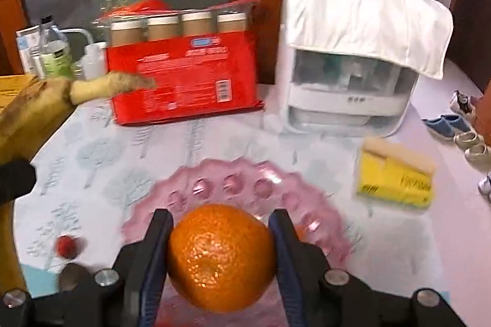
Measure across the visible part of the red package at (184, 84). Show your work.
Actual span ~ 15.2 cm
Edges: (178, 37), (189, 117)
Span in pixels = sqrt((189 - 178)**2 + (117 - 37)**2) = 81 px
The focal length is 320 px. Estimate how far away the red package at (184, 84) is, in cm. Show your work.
Depth = focal length * actual span / span in pixels = 320 * 15.2 / 81 = 60.0 cm
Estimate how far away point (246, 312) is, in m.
0.34
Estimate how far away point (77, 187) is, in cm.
49.7
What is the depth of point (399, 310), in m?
0.06
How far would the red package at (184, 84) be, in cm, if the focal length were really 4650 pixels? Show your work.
Depth = focal length * actual span / span in pixels = 4650 * 15.2 / 81 = 872.6 cm
